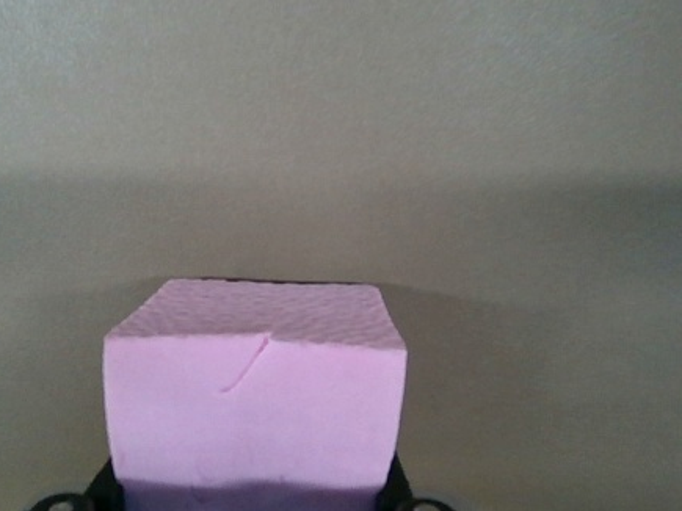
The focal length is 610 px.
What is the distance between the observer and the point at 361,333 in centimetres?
12.9

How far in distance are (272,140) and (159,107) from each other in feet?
0.110

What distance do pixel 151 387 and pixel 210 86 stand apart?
3.49 inches

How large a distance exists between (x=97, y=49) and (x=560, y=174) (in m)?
0.135

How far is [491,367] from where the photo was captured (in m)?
0.188

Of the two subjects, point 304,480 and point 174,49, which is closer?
point 304,480

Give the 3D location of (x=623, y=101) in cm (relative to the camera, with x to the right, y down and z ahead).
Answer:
(7.7, -4.3, 17.1)

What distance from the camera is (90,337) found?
18.5 centimetres

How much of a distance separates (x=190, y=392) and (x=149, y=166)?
0.080 metres

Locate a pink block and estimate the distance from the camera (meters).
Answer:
(254, 403), 0.121 meters

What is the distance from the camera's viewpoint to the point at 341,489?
0.126 meters

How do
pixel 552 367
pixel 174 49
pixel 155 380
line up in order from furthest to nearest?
pixel 552 367 → pixel 174 49 → pixel 155 380

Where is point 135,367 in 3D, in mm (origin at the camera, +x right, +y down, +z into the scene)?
(-41, 22, 118)

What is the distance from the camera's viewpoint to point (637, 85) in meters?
0.170

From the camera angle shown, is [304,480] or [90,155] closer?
[304,480]

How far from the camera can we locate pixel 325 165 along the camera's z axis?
0.174 metres

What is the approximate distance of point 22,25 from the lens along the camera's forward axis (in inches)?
6.42

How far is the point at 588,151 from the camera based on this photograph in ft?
0.572
